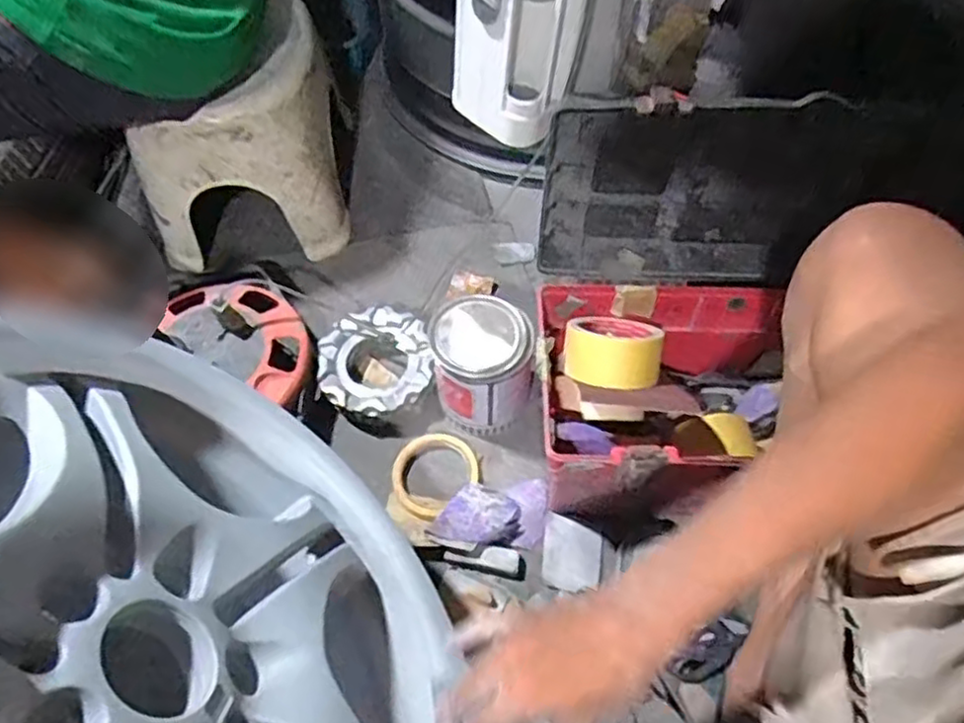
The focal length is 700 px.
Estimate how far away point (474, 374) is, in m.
0.69
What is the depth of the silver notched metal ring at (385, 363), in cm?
79.1
